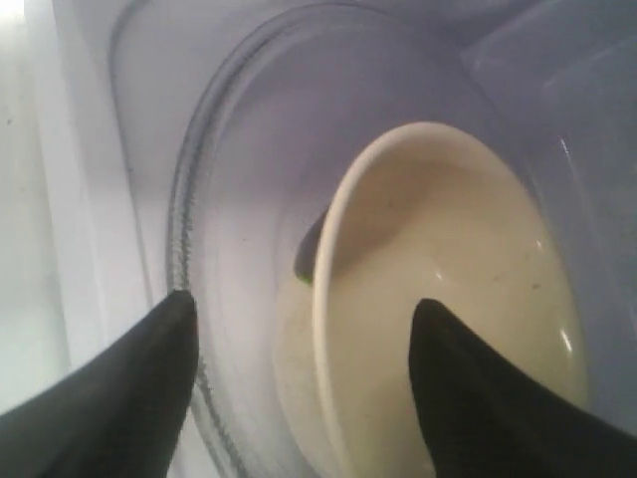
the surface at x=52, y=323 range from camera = 0.178m
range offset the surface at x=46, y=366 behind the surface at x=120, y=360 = 0.086m
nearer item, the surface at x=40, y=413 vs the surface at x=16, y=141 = the surface at x=40, y=413
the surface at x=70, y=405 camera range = 0.074m
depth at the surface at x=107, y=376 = 0.082m
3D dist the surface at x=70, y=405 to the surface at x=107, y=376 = 0.008m
